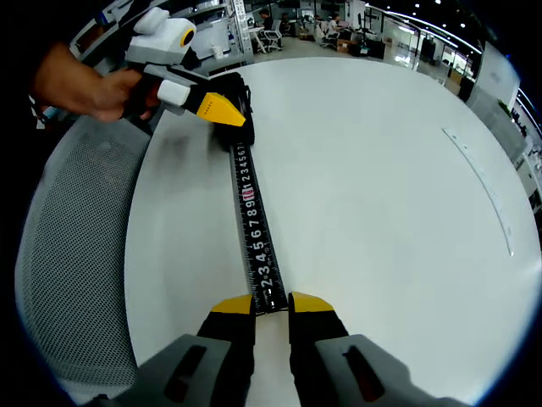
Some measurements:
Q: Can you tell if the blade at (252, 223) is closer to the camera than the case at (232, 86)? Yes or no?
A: yes
